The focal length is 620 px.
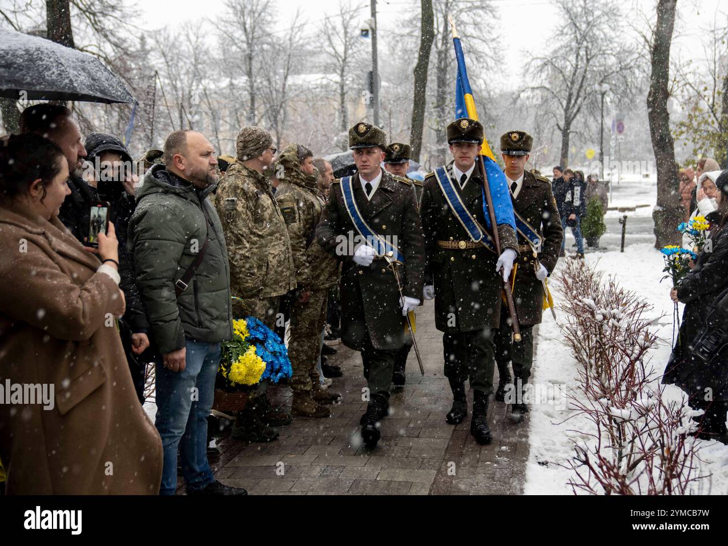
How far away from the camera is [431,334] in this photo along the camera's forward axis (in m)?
7.87

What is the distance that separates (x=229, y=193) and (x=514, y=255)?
2.12m

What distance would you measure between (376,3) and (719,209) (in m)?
14.8

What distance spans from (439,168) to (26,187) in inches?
127

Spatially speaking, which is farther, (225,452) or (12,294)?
(225,452)

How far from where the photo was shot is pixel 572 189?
14.7m

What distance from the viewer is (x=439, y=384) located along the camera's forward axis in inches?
230

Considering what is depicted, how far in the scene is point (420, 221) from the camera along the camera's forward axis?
4.70 meters

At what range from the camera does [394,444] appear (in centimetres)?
444

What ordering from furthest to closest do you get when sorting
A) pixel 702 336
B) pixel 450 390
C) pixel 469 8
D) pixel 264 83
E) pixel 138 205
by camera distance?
pixel 264 83 > pixel 469 8 > pixel 450 390 > pixel 702 336 > pixel 138 205

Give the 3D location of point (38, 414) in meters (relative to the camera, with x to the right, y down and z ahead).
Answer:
(-1.20, 0.52, 2.31)

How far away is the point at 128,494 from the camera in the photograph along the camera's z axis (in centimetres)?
260

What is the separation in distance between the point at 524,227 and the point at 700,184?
220 cm

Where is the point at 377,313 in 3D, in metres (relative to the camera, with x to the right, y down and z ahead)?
(0.10, 0.30, 4.63)

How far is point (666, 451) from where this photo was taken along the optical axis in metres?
2.82

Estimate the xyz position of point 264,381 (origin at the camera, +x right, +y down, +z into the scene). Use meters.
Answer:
(-0.73, 0.79, 4.59)

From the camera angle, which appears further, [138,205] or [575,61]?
[575,61]

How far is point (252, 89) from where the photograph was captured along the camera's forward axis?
33.0 meters

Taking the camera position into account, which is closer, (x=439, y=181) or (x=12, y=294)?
(x=12, y=294)

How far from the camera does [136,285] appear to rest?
321cm

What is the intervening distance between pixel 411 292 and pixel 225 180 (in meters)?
1.62

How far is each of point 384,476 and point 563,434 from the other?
4.45 ft

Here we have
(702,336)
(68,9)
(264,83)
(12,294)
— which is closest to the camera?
(12,294)
